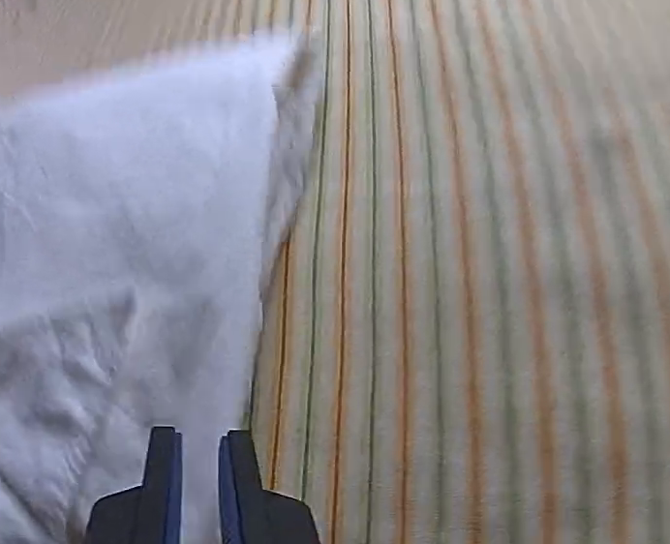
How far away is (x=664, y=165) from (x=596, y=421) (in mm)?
80

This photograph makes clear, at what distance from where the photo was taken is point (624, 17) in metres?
0.19

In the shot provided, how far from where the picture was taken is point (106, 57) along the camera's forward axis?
295 millimetres

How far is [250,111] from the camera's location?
0.652 ft

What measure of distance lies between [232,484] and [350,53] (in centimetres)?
18.1

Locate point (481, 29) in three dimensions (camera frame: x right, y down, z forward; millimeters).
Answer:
(59, -90, 209)

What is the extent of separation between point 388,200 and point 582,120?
0.232 ft

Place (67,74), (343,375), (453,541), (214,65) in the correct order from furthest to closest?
(67,74), (214,65), (343,375), (453,541)

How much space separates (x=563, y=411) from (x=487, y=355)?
2.6 centimetres

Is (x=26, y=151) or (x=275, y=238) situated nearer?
(x=275, y=238)

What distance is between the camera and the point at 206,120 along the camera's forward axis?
0.659ft

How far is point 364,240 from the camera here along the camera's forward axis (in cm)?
18.5

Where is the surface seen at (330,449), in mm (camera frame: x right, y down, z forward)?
(0, 48, 158)

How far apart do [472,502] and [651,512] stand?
0.05 meters

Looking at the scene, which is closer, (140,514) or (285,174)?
(140,514)

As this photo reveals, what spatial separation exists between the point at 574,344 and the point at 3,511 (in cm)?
16.9

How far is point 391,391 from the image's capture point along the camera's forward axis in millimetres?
161

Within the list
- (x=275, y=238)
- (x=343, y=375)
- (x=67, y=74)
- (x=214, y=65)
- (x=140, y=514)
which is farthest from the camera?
(x=67, y=74)

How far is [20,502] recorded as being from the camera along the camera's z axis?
14.6 centimetres

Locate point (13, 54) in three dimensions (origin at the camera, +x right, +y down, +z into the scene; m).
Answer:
(-0.216, -0.157, 0.353)

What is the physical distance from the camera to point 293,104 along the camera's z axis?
208mm

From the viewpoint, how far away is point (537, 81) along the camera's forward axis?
0.624 feet

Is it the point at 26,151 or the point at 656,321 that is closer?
the point at 656,321
